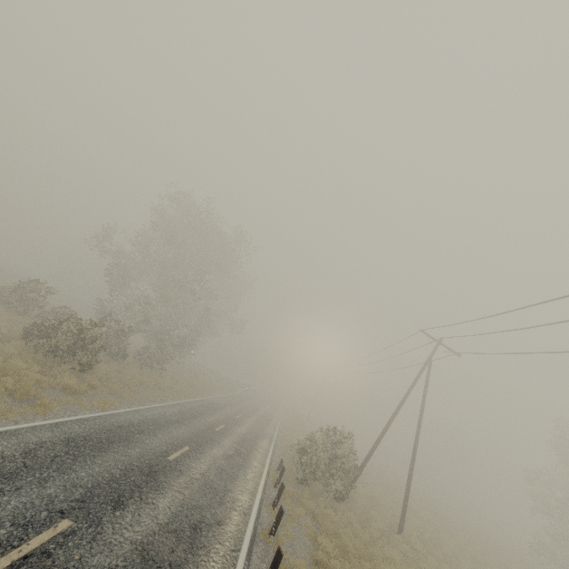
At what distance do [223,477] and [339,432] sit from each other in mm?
8416

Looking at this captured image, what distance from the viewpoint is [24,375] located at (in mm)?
11768

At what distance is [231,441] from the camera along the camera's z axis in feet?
55.7

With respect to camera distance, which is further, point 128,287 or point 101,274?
point 101,274

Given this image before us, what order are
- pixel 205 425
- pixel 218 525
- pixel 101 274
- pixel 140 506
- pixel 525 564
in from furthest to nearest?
pixel 101 274, pixel 525 564, pixel 205 425, pixel 218 525, pixel 140 506

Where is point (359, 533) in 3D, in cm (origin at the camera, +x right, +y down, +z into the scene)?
(337, 1129, 1305)

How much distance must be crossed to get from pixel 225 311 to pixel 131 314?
18.8 metres

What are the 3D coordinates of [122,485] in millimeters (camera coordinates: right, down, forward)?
(-4408, 5479, 7813)

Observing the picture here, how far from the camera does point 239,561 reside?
7435 mm

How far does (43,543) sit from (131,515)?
213 centimetres

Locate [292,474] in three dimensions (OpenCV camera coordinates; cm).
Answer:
(45, 1138, 1724)

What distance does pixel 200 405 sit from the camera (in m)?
22.5

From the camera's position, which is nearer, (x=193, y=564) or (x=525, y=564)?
(x=193, y=564)

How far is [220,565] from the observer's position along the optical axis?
689 centimetres

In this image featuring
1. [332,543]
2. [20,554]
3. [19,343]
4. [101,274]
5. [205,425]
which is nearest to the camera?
[20,554]

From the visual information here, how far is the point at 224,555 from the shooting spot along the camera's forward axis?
7.29 metres

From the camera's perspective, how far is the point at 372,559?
10835 millimetres

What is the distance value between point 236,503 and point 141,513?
4.14m

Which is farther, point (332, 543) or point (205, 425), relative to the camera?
point (205, 425)
